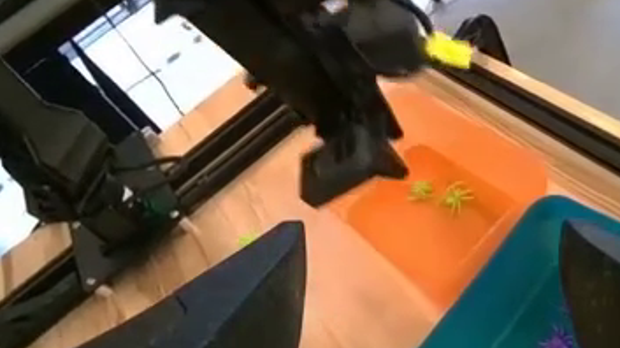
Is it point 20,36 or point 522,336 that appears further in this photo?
point 20,36

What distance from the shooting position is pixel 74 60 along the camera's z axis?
1043mm

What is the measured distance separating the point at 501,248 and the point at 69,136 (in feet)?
1.331

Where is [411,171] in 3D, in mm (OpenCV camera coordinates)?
(97, -3, 529)

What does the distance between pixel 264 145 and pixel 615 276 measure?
0.592 metres

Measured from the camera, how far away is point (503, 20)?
194.6cm

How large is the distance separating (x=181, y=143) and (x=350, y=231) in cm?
31.8

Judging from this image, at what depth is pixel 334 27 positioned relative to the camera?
14.29 inches

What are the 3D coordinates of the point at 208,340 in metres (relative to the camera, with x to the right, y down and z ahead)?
(-0.011, 0.018, 0.065)

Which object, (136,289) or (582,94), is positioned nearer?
(136,289)

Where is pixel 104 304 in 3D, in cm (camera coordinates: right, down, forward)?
(-20.9, 13.4, 62.9)

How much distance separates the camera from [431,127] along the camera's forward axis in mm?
545

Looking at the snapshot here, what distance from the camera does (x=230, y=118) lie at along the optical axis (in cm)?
70.9

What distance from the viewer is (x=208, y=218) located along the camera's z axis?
0.636 m

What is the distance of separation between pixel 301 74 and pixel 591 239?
296 millimetres

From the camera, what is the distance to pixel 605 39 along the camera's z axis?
1655 mm

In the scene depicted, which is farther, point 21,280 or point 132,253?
point 21,280

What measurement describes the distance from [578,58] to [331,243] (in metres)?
1.454

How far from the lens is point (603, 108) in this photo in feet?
4.915

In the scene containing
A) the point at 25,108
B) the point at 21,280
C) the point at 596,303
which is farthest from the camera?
the point at 21,280

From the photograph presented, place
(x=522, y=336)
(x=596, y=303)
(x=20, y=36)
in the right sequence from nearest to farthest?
(x=596, y=303)
(x=522, y=336)
(x=20, y=36)

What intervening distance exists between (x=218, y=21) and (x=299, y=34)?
4.8 cm

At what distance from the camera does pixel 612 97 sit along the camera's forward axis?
1506mm
